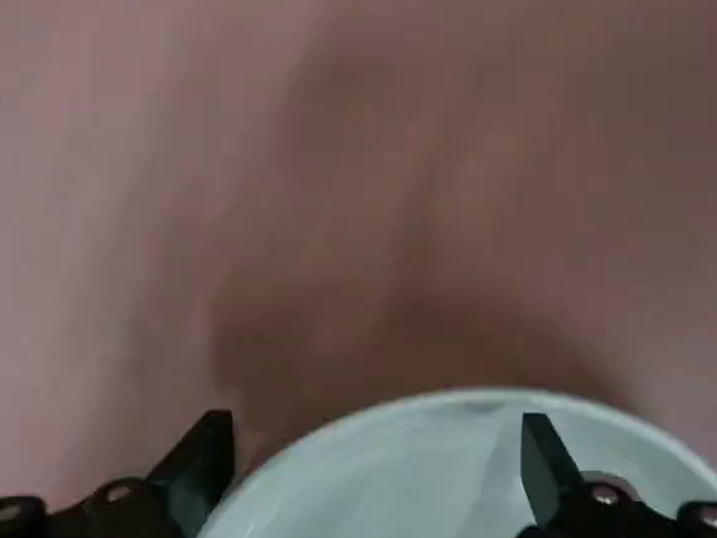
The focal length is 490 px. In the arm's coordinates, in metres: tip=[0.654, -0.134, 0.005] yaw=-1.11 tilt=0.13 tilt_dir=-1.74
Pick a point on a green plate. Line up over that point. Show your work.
Green plate: pixel (429, 493)
Where the gripper would land: (380, 419)
Offset right in the picture: about 0.015 m
Offset up in the picture: about -0.024 m
Picture right, in the arm's axes = (cos(yaw), sin(yaw)) = (cos(-1.11), sin(-1.11)) = (0.445, -0.896)
Picture up, in the arm's axes = (-sin(yaw), cos(yaw)) = (0.896, 0.445)
Move = offset right * picture right + offset up * picture up = 0.015 * (0.445, -0.896) + (-0.024) * (0.896, 0.445) = (-0.015, -0.024) m
New position = tip + move = (0.654, -0.134) + (-0.015, -0.024) = (0.639, -0.158) m
Distance to move = sqrt((-0.015)^2 + (-0.024)^2) = 0.028 m
Already lined up (within 0.02 m)? 0.028 >= 0.02, so no
